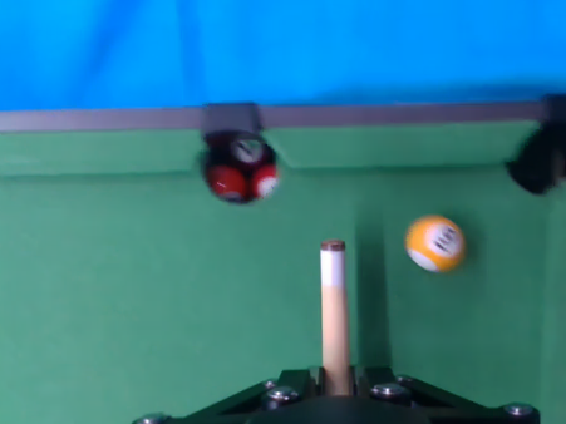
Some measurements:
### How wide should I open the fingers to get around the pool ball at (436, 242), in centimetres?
Roughly 2.7cm.

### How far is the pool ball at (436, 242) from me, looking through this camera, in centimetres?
Looks like 25.5cm.

